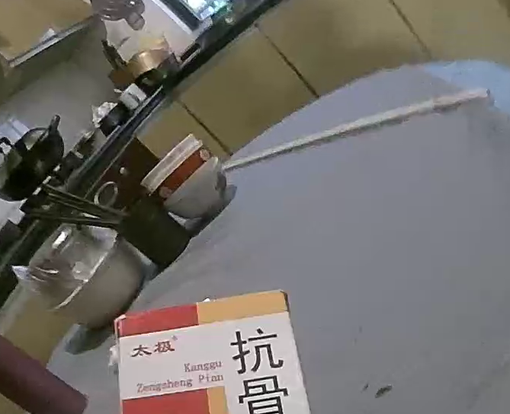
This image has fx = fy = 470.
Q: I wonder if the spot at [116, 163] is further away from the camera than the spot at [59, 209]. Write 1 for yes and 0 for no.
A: 1
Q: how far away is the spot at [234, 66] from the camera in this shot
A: ~5.4 ft
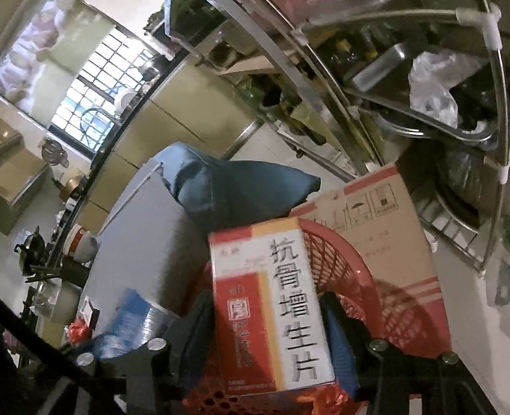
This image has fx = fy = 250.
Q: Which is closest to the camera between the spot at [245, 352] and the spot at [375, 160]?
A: the spot at [245, 352]
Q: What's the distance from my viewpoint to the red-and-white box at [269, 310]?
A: ~0.3 ft
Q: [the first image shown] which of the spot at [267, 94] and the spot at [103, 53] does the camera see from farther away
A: the spot at [103, 53]
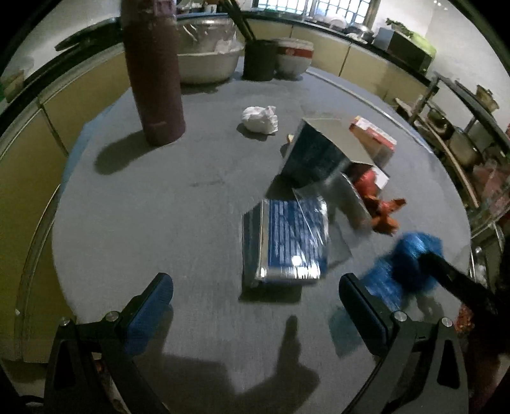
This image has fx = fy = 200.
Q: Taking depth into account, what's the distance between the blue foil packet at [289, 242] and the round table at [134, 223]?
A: ~0.5 ft
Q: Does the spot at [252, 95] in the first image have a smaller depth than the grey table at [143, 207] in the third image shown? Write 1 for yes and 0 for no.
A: 0
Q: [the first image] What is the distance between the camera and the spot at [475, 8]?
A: ~4.4 ft
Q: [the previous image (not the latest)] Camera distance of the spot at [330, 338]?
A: ~0.3 ft
